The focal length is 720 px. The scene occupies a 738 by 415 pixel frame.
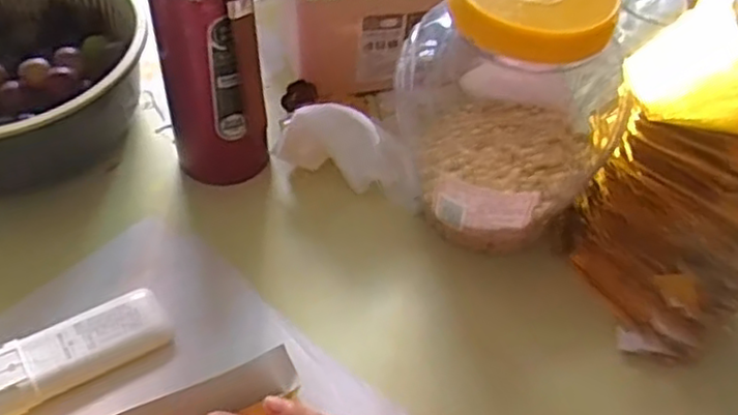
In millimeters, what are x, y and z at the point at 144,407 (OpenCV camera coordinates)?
(-128, 115, 418)

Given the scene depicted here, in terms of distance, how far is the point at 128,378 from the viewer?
435 millimetres

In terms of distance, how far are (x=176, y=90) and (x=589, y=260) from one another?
311 millimetres

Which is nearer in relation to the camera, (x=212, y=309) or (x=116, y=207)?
(x=212, y=309)

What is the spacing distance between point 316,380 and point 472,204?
0.148 metres

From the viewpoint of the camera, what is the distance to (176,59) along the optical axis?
1.610 feet

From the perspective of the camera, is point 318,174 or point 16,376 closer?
point 16,376

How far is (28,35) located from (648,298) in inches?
20.64

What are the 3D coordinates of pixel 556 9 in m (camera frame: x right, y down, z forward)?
(0.103, -0.108, 0.396)

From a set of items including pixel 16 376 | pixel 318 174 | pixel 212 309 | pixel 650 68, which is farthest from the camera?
pixel 318 174

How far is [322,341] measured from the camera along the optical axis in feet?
1.528

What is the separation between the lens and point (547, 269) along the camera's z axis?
1.677 ft

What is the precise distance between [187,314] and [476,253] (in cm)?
20.0

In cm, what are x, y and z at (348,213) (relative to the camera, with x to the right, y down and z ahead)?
(-1.4, 0.5, 52.7)

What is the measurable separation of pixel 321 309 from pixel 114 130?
224mm

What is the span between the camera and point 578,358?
469mm

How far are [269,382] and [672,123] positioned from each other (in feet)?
0.951

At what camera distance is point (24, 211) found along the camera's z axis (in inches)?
21.36

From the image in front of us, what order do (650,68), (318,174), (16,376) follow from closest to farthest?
(16,376), (650,68), (318,174)

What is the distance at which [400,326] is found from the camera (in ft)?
1.554

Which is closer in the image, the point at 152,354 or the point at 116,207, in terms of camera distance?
the point at 152,354

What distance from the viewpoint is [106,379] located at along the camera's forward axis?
0.434 metres

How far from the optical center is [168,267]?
0.497 metres
